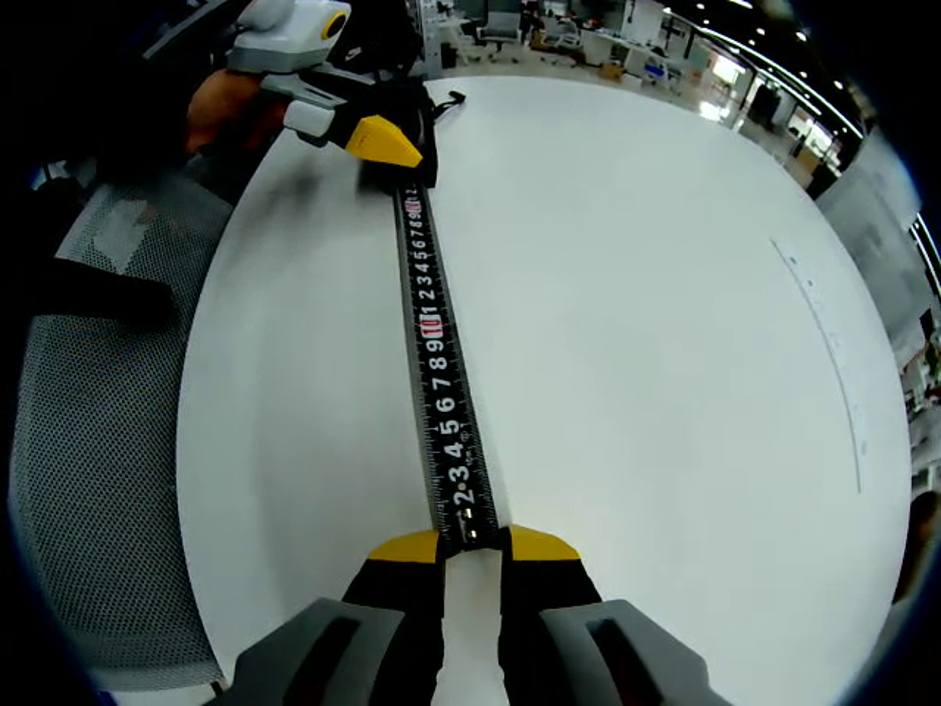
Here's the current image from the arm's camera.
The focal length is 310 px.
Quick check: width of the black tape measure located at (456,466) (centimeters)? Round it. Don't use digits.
two centimetres
